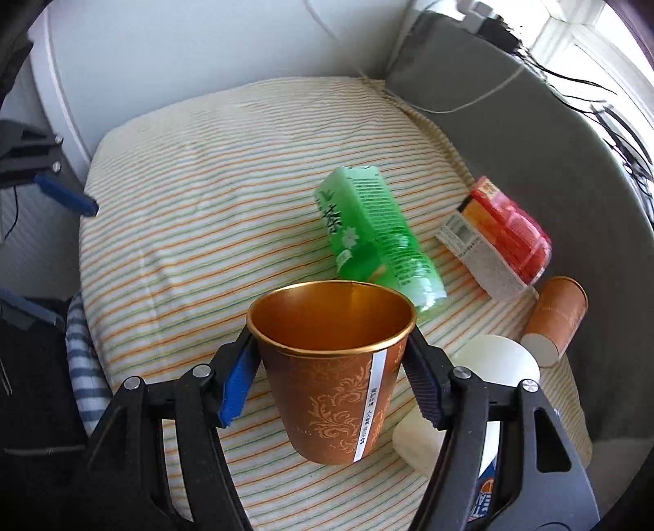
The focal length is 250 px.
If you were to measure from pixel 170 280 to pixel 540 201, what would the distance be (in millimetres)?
412

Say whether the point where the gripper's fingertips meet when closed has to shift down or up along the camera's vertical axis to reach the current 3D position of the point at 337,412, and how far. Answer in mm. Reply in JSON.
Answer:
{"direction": "down", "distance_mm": 20}

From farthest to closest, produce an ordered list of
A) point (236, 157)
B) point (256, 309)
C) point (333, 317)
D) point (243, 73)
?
point (243, 73) > point (236, 157) > point (333, 317) > point (256, 309)

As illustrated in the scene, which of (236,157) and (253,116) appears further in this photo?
(253,116)

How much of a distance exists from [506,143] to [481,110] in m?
0.06

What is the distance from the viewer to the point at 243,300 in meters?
0.17

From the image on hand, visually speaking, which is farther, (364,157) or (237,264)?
(364,157)

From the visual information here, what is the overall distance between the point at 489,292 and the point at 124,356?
307 millimetres

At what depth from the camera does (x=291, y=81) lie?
12.90 inches

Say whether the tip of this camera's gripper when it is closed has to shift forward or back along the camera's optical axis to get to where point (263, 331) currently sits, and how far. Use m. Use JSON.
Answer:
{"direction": "back", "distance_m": 0.020}

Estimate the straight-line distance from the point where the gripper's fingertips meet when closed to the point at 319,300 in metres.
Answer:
0.02

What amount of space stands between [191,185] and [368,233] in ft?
0.56

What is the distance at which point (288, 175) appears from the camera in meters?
0.23

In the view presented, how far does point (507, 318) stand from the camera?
211 millimetres

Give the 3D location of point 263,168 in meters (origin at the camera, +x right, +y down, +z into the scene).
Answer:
(-0.064, -0.089, 0.230)

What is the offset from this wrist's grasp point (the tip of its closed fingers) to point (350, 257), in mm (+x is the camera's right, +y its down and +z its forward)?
(12, -37, 27)

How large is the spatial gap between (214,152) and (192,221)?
0.09 metres

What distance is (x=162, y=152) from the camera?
0.707 ft

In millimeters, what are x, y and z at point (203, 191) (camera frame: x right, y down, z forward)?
(-114, -61, 204)

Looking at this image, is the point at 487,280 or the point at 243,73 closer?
the point at 487,280

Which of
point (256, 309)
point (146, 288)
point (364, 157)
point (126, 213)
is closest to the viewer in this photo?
point (256, 309)

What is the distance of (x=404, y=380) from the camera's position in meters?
0.17

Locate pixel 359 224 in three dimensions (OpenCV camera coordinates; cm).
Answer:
(1.9, -2.2, 15.8)

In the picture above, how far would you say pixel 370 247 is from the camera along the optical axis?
0.487ft

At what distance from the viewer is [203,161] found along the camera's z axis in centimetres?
22.0

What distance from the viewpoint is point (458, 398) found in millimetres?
63
